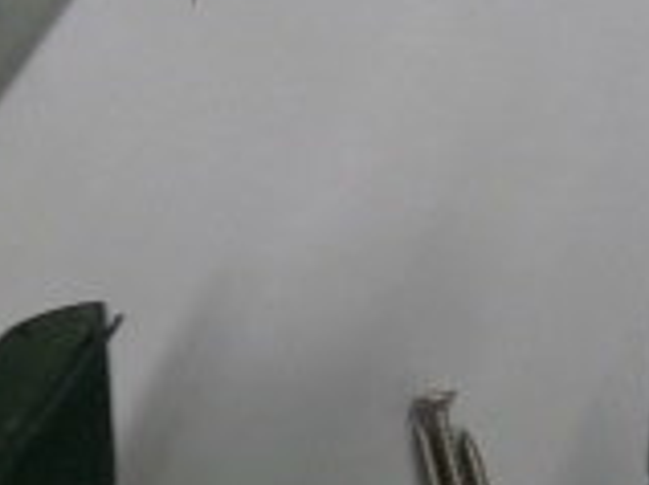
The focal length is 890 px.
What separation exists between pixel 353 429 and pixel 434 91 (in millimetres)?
57

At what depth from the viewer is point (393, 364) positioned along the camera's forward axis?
135mm

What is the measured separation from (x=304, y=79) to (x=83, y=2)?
3.8 centimetres

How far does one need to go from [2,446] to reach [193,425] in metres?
0.06

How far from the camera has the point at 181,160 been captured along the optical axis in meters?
0.14

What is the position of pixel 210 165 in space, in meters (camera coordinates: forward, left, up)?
(0.140, 0.018, 0.012)

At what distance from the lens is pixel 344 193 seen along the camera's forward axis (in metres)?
0.14

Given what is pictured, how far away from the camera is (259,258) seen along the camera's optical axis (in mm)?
137

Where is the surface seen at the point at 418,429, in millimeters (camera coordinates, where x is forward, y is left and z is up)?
(132, -14, -28)

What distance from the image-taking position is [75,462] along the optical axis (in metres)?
0.08

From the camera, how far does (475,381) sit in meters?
0.14

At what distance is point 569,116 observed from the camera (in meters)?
0.15

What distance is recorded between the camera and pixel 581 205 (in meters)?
0.14

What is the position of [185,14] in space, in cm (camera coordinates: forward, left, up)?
(14.6, 2.3, 3.7)

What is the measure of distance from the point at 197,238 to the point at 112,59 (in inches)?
1.28

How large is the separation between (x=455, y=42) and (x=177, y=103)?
4.7 cm

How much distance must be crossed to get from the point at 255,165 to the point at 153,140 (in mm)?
16

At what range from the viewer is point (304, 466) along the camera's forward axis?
12.9cm
